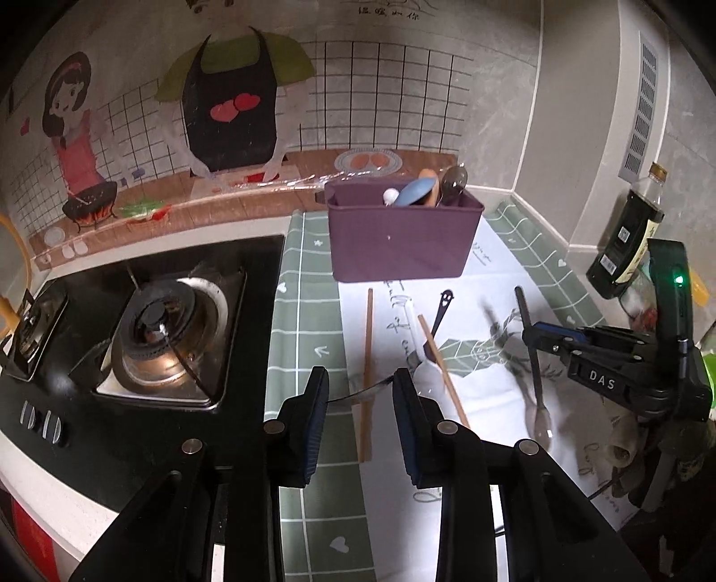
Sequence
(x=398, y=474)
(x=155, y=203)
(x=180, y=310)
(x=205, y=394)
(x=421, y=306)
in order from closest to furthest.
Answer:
(x=398, y=474) < (x=205, y=394) < (x=180, y=310) < (x=421, y=306) < (x=155, y=203)

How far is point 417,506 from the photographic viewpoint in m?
0.176

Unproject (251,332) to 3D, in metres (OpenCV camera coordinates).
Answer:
(-0.120, 0.033, 0.289)

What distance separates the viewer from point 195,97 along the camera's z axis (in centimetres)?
29.2

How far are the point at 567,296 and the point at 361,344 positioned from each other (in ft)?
1.105

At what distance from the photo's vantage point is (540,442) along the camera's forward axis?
0.671 ft

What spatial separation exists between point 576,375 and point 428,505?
0.152 meters

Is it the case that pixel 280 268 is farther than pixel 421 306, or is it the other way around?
pixel 280 268

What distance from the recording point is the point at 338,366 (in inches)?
10.62

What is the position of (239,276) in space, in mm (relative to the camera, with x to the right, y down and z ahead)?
(-159, -35, 340)

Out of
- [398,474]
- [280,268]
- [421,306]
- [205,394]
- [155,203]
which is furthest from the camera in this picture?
[155,203]

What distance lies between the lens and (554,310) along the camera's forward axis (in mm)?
329

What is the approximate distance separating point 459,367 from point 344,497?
172 mm

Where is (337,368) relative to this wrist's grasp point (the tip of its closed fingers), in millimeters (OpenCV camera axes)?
(-22, 30, 138)

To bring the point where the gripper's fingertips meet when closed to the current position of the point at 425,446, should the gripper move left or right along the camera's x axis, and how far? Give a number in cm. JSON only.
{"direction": "right", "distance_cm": 1.9}

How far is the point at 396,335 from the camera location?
29.9 centimetres

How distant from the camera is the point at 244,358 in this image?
26.5cm

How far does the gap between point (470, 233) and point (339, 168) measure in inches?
10.15

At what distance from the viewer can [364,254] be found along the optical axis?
32.4cm

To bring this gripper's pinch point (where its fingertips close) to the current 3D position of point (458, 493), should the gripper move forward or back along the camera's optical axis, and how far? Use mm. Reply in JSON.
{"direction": "back", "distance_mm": 84}

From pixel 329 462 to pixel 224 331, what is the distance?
7.03 inches

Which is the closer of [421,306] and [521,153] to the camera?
[421,306]

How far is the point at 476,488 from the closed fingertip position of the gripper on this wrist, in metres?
0.088

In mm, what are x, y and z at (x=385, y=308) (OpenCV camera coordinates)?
(31, 6, 327)

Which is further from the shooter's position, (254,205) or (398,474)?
(254,205)

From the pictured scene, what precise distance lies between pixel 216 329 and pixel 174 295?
75 millimetres

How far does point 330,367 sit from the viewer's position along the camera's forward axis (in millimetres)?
268
